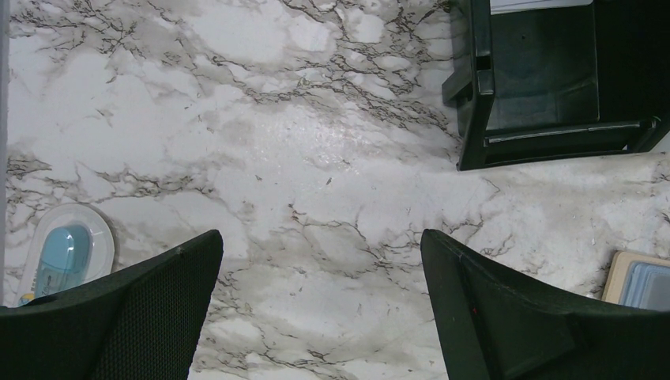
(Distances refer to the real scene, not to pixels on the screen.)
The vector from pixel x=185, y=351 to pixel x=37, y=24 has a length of 12.4 inches.
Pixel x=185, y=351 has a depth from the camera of 4.4 inches.
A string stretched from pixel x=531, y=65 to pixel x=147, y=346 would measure 11.0 inches.
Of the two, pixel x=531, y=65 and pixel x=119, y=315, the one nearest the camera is pixel x=119, y=315.
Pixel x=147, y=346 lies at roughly 3.5 inches from the camera.
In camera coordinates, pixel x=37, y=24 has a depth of 10.8 inches.
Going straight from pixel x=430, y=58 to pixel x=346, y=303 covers 7.8 inches.
